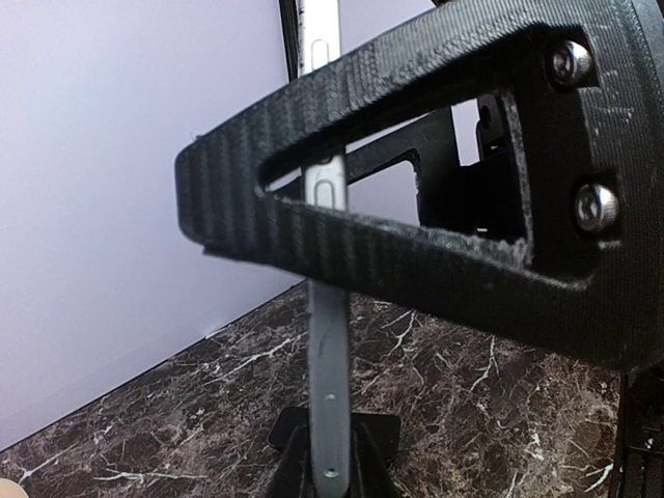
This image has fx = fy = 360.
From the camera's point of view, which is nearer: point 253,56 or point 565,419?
point 565,419
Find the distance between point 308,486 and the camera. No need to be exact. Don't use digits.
sixty-six millimetres
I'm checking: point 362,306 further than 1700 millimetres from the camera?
no
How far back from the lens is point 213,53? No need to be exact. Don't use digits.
six hundred twenty-six millimetres
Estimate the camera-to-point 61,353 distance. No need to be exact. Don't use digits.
four hundred seventy-two millimetres
